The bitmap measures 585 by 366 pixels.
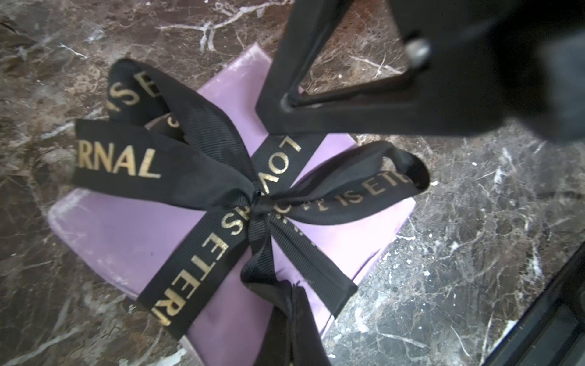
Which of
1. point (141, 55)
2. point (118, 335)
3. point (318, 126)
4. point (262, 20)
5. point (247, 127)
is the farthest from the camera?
point (262, 20)

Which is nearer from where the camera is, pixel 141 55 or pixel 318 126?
pixel 318 126

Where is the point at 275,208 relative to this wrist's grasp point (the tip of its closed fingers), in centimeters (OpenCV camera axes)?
(-0.7, -3.9, 0.1)

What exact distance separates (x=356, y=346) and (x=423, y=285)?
8.0cm

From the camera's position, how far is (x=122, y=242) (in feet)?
0.30

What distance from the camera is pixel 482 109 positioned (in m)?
0.05

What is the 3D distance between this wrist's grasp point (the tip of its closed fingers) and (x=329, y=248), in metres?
0.03

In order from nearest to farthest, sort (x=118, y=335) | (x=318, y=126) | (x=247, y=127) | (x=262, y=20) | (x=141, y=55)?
(x=318, y=126)
(x=247, y=127)
(x=118, y=335)
(x=141, y=55)
(x=262, y=20)

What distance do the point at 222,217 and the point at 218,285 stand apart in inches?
1.15

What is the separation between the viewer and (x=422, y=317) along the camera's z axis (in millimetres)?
183

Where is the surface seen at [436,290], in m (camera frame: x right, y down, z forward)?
(0.136, 0.093, 0.189)

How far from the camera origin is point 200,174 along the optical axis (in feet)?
0.29

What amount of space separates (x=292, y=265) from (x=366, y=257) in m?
0.04

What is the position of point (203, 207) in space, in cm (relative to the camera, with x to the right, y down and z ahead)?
(-3.9, 1.0, 9.1)

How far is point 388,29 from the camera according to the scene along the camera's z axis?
0.780 feet

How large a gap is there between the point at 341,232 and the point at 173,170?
8.0 cm

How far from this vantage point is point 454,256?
19.8 cm

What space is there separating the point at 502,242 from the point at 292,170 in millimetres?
247

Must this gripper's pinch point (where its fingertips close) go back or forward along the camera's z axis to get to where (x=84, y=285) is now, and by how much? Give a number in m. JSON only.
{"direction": "forward", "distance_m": 0.056}

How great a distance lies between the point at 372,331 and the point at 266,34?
283 mm

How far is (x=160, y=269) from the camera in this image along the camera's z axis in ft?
0.30

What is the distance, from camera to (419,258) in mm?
193

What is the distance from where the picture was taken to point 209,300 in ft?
0.30

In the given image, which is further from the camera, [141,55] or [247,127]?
[141,55]

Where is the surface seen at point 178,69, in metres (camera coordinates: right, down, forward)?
(-0.105, -0.099, 0.192)

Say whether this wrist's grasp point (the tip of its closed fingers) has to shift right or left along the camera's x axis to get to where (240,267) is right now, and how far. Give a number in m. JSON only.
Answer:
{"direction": "left", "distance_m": 0.023}

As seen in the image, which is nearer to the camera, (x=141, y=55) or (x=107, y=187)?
(x=107, y=187)
